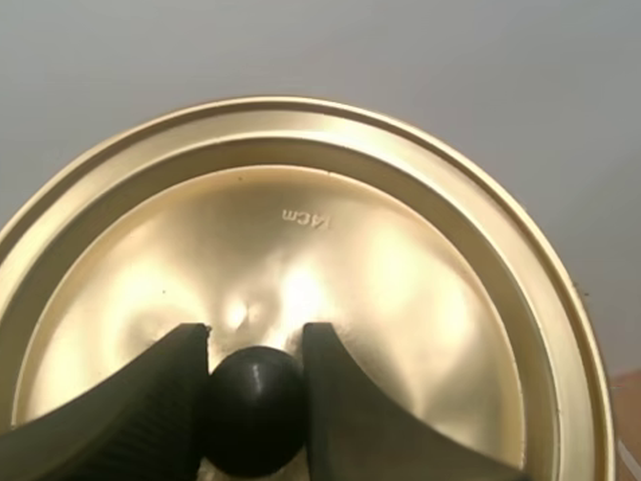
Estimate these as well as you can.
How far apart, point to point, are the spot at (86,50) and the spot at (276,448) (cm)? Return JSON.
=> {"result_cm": 27.5}
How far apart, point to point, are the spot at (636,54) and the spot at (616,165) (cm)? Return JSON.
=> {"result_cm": 10.0}
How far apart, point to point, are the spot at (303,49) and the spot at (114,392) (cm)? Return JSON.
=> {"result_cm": 28.4}
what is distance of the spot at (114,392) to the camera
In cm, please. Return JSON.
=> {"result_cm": 8.7}
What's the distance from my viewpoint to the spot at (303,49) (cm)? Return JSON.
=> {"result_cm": 32.9}
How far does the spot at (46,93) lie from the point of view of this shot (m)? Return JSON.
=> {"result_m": 0.309}
